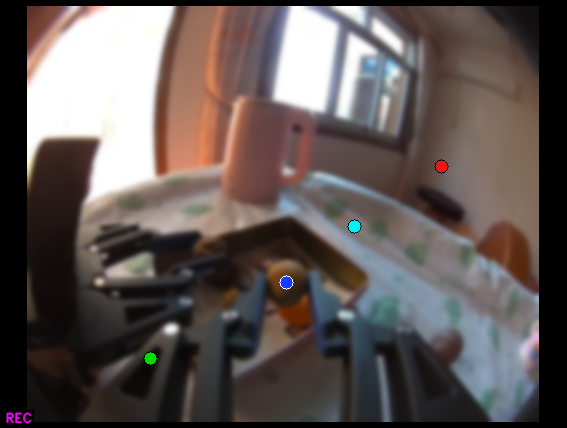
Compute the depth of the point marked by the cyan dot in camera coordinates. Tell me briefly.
The camera is 35.2 cm from the point marked by the cyan dot.
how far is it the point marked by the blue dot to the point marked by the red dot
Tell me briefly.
Roughly 254.4 cm in a straight line.
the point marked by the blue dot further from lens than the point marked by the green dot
yes
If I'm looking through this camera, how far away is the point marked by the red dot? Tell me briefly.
Roughly 169.0 cm.
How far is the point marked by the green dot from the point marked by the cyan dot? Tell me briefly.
Just about 35.7 cm.
